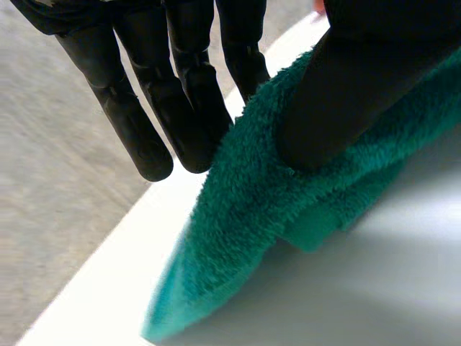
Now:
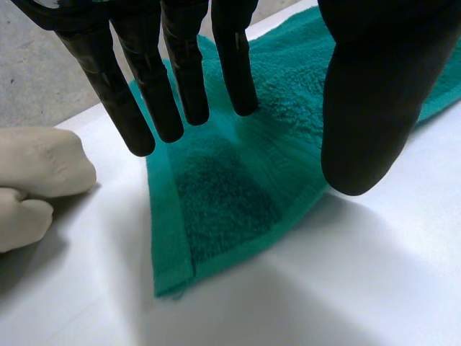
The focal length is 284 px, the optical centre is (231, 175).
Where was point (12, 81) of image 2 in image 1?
out of view
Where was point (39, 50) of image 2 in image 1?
[2, 226]
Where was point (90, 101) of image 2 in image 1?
[82, 257]
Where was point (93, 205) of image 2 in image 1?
out of view
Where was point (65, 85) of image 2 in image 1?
[46, 252]
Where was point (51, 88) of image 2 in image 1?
[29, 264]
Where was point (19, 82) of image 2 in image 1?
out of view
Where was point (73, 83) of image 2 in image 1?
[56, 245]
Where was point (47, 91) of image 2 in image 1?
[26, 270]
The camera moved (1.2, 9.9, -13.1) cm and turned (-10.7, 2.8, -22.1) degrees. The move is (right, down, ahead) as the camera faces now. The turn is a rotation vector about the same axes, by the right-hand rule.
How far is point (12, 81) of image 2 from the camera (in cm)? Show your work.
In image 1: out of view, so can't triangulate
Depth by eye ≈ 50.8 cm
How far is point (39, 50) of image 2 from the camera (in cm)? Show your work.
In image 1: (2, 226)
Lens distortion: small
Corrected for the turn = (2, 226) rotated by (10.7, -2.8, 22.1) degrees = (-17, 77)
Shift in x = -17 - 39 = -56 px
Pixels from centre = -17 - 231 = -248 px
Depth = (focal length × move right - pixels from centre × move ahead) / shift = (284 × 1.2 - (-248) × (-13.1)) / (-56) = (340.8 - 3248.8) / (-56) = -2908 / (-56) = 51.9 cm
